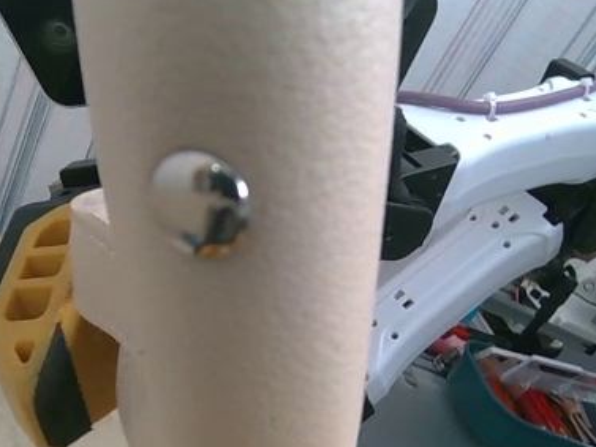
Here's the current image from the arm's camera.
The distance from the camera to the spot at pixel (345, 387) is 5.3 cm.
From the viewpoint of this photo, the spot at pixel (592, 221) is 47.4 cm away.
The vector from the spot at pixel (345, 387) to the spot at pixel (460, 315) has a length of 44.6 cm.
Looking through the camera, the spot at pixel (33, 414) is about 11.6 cm away.
